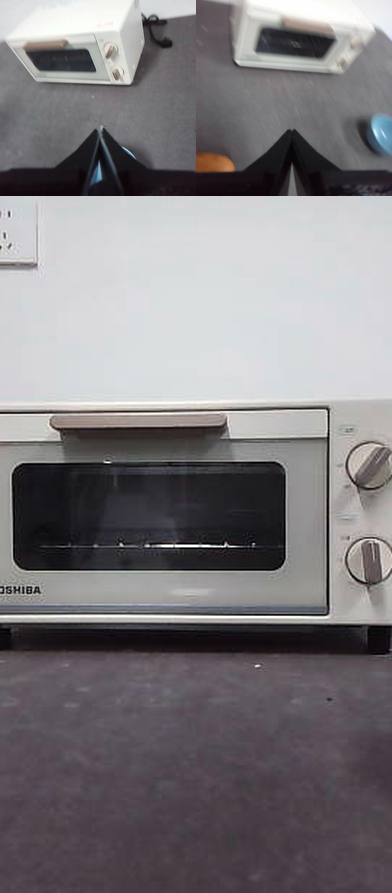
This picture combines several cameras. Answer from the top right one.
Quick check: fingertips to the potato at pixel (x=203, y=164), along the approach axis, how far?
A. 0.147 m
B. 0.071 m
A. 0.147 m
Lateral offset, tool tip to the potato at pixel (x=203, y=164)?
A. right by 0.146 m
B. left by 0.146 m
B. left by 0.146 m
